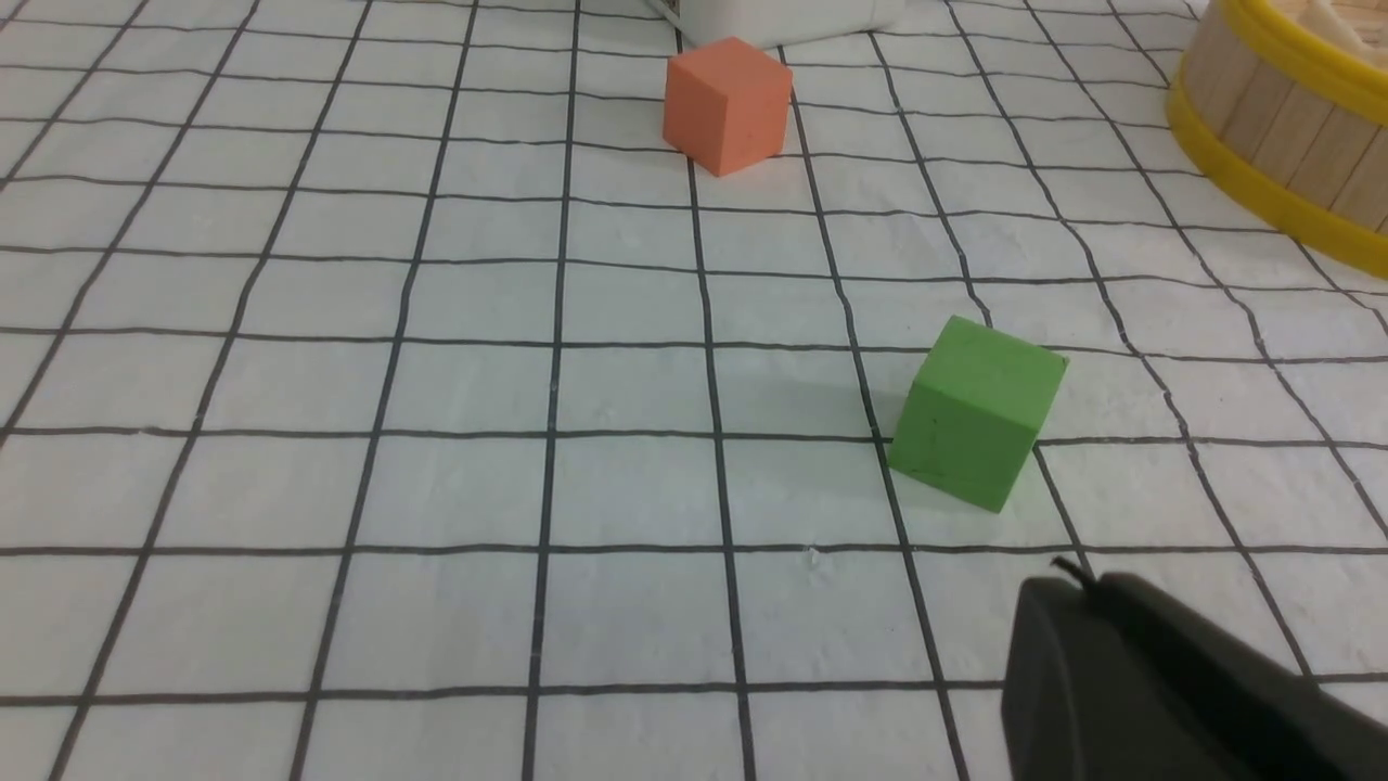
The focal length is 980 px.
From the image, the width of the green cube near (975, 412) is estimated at 3.5 centimetres.
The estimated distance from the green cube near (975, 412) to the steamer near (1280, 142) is 23.2 centimetres.
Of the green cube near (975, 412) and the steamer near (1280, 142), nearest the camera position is the green cube.
